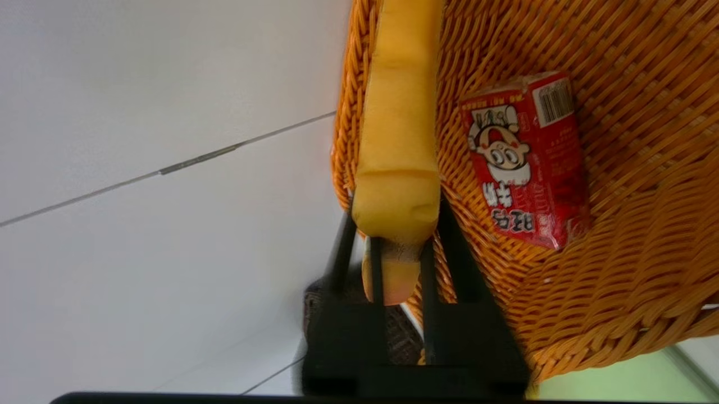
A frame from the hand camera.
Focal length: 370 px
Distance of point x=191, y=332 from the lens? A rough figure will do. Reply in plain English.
It's about 42 cm away.

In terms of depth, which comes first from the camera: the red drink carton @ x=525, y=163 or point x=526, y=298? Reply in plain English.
The red drink carton @ x=525, y=163 is the nearer one.

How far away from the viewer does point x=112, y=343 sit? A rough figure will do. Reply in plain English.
It's 34 cm away.

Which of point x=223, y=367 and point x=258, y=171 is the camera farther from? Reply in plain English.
Farther: point x=223, y=367

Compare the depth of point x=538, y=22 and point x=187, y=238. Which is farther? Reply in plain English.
Point x=187, y=238, I'd say.

